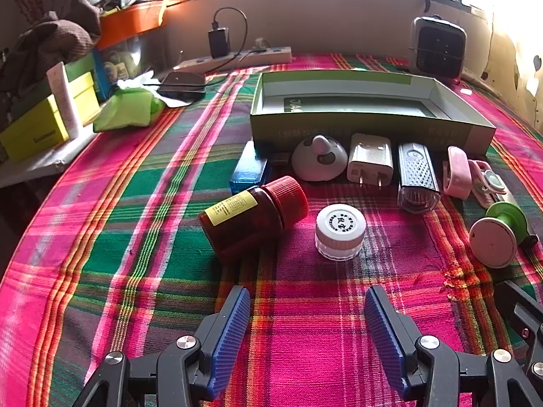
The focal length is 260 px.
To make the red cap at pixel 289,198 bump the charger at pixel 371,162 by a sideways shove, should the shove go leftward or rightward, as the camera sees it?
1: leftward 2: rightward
2

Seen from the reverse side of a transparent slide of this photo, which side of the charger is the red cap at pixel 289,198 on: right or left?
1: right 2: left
1

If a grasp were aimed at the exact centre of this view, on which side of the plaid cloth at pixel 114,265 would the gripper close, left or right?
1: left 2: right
2

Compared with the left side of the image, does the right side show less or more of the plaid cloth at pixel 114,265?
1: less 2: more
1

